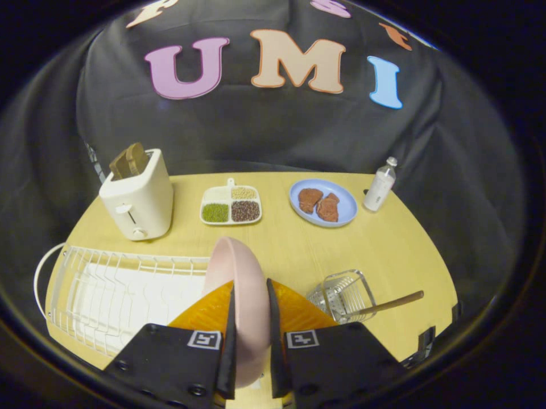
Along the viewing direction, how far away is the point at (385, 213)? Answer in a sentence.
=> The point at (385, 213) appears at a camera distance of 20.4in.
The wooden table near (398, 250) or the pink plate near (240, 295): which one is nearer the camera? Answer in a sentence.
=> Checking the wooden table near (398, 250) against the pink plate near (240, 295), the one with less depth is the pink plate.
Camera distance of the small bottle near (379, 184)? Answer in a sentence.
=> The scene depth at the small bottle near (379, 184) is 18.1in.
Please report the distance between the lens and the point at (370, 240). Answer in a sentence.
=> The z-distance from the camera to the point at (370, 240) is 16.9in.
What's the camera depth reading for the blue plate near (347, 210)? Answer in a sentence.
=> Seen from the camera, the blue plate near (347, 210) lies at a depth of 19.5in.
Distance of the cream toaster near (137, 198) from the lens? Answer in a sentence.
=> The distance between the lens and the cream toaster near (137, 198) is 11.4in.
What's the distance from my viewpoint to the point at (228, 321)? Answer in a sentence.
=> By my estimate, the point at (228, 321) is 3.1in from the camera.
